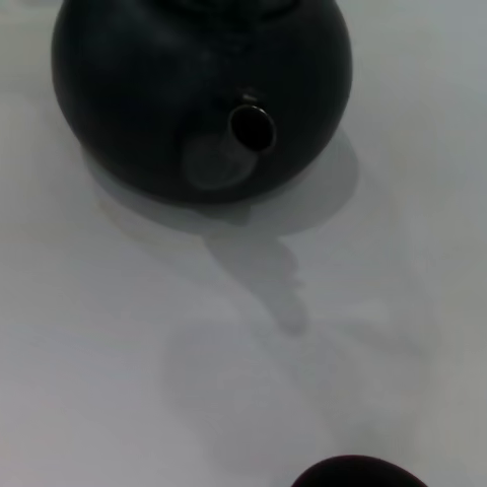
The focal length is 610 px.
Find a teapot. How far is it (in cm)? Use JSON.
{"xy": [155, 91], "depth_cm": 22.6}
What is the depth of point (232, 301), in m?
0.25
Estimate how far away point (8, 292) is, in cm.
24.0
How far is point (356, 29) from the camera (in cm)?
41.2
